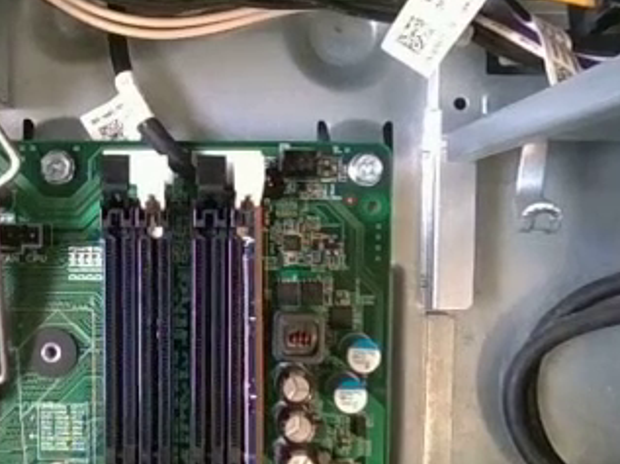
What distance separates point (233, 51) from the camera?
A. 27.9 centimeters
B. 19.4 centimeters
B. 19.4 centimeters
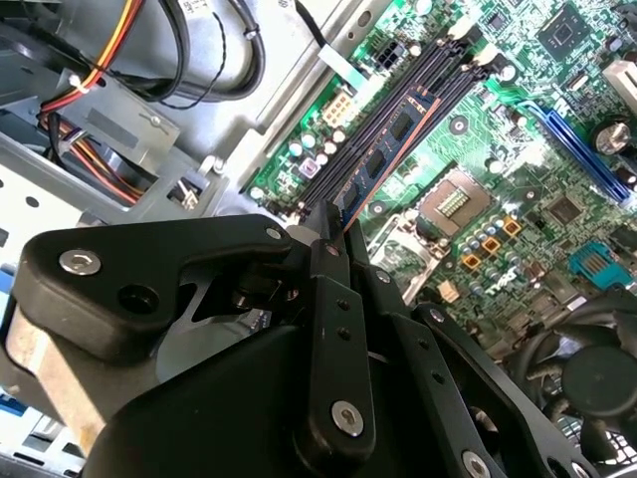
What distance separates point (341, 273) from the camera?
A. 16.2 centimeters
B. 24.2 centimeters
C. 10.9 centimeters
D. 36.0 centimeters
C. 10.9 centimeters
